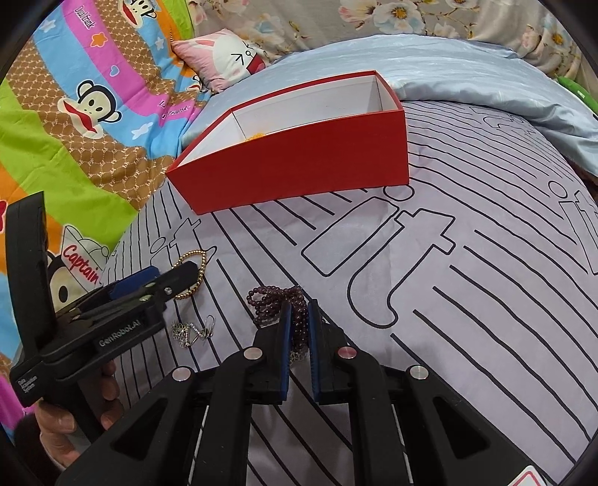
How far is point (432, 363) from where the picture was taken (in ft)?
0.31

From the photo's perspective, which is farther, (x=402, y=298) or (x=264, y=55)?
(x=264, y=55)

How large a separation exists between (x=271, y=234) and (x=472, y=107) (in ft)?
1.14

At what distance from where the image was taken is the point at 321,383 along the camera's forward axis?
0.207ft

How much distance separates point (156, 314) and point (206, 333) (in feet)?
0.18

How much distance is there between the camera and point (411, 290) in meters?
0.12

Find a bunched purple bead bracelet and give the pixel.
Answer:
[267,299]

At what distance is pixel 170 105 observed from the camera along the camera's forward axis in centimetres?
53.5

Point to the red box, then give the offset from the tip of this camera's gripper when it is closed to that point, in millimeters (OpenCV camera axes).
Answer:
(299, 168), offset (-2, -104, 50)

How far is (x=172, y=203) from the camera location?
0.30m

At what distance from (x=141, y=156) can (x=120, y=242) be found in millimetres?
235

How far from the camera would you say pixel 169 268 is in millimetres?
210

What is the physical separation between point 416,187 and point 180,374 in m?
0.19

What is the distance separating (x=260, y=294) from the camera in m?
0.15

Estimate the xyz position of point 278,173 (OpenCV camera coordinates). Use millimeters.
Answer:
(-18, -65, 187)

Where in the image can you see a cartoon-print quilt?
[75,131]

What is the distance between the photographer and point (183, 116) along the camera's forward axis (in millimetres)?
473

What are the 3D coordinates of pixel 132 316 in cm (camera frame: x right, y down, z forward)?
(-8.7, 3.4, 9.4)

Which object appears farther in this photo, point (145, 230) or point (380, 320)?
point (145, 230)

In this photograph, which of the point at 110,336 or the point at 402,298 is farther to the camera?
the point at 402,298
